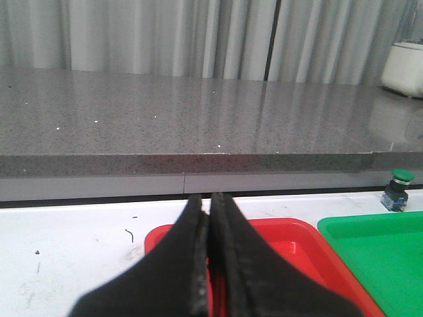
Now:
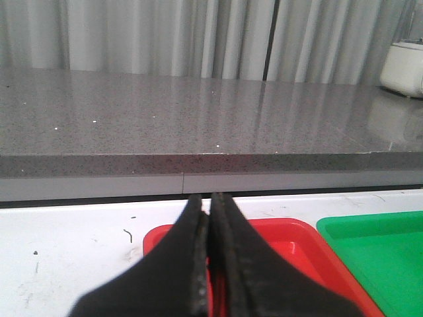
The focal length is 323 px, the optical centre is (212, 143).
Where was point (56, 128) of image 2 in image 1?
[58, 128]
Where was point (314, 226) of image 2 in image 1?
[315, 226]
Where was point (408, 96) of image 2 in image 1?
[409, 96]
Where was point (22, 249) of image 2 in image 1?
[23, 248]
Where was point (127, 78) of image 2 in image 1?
[128, 79]
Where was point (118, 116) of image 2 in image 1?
[120, 116]
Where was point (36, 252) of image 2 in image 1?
[37, 252]
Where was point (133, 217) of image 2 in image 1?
[135, 217]
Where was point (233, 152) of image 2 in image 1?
[234, 152]
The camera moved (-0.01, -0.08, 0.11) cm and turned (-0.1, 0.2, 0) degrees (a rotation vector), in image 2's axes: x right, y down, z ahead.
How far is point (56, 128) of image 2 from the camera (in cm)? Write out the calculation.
In image 1: (58, 128)
Lens distortion: small
Without the rotation = (58, 128) rotated by (0.1, -0.2, 0) degrees = (57, 127)
Parallax in x = 57 - 56 = 1 px, too small to triangulate
Depth ~ 61.4 cm
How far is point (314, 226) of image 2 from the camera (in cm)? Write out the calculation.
In image 1: (315, 226)
Lens distortion: small
Without the rotation = (315, 226) rotated by (0.1, -0.2, 0) degrees = (314, 225)
Parallax in y = 225 - 226 = -1 px, too small to triangulate
Depth ~ 55.9 cm
